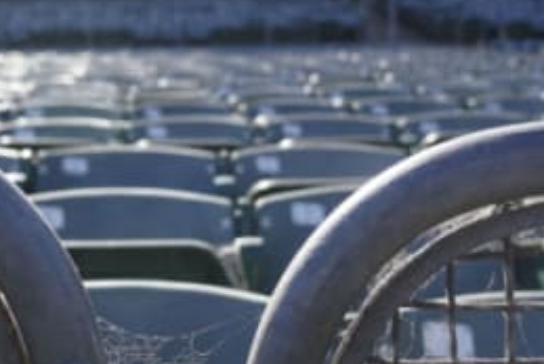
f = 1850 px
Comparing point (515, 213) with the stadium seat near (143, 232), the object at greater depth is the stadium seat near (143, 232).
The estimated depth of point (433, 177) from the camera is 193 centimeters.
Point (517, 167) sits 193 centimeters from the camera.
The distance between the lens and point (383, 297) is 195 centimeters.
